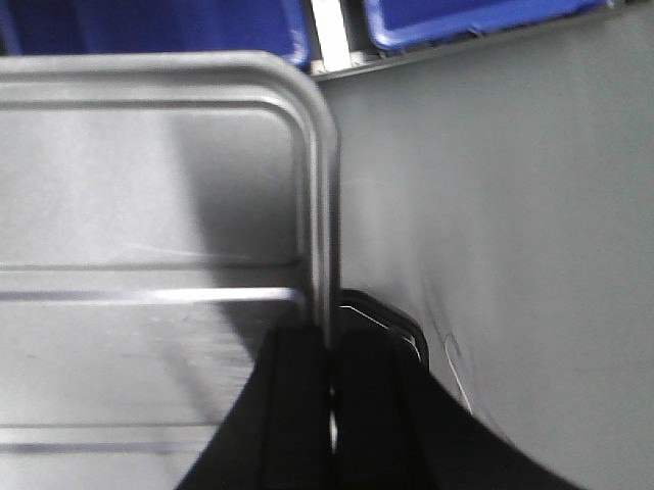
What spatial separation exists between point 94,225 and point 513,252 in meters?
0.908

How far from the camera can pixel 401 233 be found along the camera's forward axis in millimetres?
943

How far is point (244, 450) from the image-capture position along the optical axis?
0.071 metres

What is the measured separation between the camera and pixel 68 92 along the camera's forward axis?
107 millimetres

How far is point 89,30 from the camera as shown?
795 millimetres

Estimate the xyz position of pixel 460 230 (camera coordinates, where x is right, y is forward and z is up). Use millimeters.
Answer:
(248, 935, -3)

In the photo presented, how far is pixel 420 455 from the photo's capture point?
70 millimetres

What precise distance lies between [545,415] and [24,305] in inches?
39.88

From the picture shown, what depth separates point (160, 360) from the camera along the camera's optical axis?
0.420ft

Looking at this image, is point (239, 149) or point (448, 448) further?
point (239, 149)

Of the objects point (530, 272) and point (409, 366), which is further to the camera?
point (530, 272)

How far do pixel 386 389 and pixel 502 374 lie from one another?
37.62 inches

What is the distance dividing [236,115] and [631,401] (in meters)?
1.080

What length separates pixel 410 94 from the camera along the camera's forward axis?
922mm

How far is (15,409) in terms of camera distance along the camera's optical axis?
133mm

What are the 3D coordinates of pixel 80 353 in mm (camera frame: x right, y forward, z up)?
(-61, 127, -31)

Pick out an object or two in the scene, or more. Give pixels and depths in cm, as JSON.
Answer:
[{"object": "tray", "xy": [142, 203], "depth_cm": 11.6}]

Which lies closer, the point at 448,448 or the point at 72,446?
the point at 448,448
